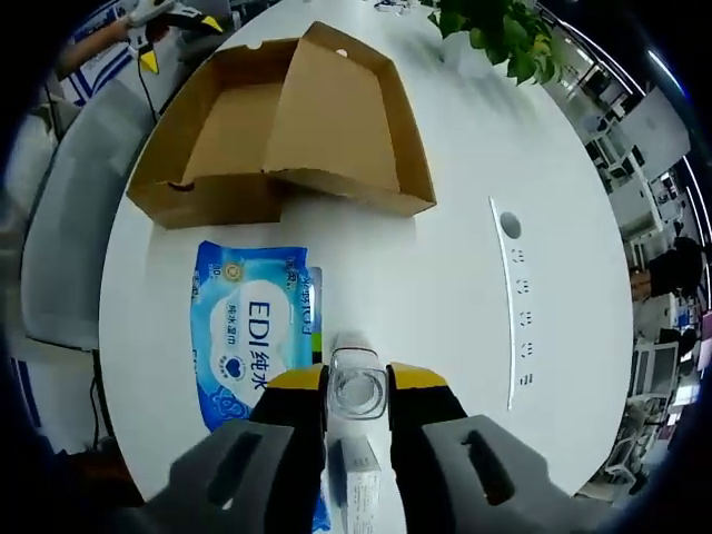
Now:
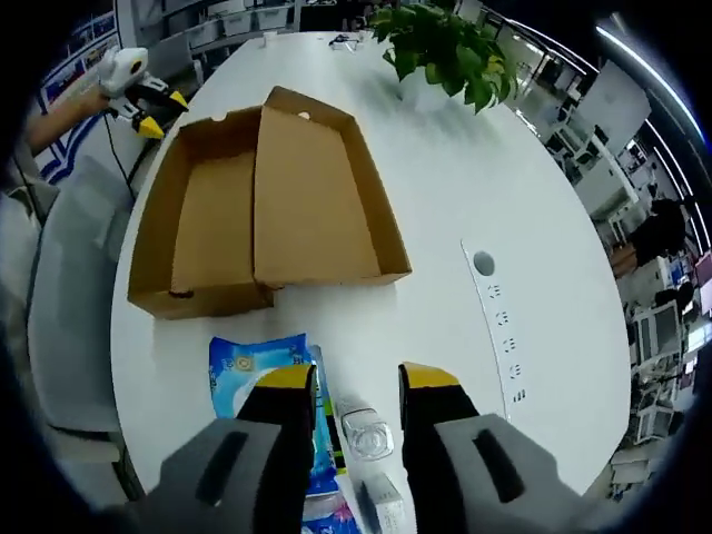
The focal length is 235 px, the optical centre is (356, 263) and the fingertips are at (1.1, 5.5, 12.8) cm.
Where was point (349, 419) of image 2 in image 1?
[340, 358]
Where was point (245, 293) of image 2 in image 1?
[253, 198]
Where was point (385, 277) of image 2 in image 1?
[405, 201]
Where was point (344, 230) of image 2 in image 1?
[366, 148]
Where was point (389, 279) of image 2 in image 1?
[409, 210]
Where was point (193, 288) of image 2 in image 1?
[194, 179]
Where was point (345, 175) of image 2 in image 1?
[376, 108]
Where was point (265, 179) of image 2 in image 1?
[292, 94]
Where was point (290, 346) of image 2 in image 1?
[287, 258]
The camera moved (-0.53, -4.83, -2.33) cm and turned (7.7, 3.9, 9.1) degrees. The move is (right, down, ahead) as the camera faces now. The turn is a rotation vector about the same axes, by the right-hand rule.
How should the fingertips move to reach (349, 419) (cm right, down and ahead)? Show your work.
In image 1: (340, 358)
Lens distortion: too large to triangulate
Depth by eye ≈ 14.2 cm
Right of the camera ≈ -0.5 cm
Down from the camera ≈ 11.4 cm
Offset = (right, down, depth) − fingertips = (-0.5, 11.4, 14.2) − (1.1, 5.5, 12.8) = (-1.6, 5.9, 1.4) cm
Between the fingers? no
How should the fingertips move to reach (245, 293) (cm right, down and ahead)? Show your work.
In image 1: (253, 198)
Lens distortion: too large to triangulate
Depth by eye ≈ 19.6 cm
Right of the camera ≈ -10.2 cm
Down from the camera ≈ 2.8 cm
Offset = (right, down, depth) − fingertips = (-10.2, 2.8, 19.6) − (1.1, 5.5, 12.8) = (-11.3, -2.7, 6.8) cm
Between the fingers? no
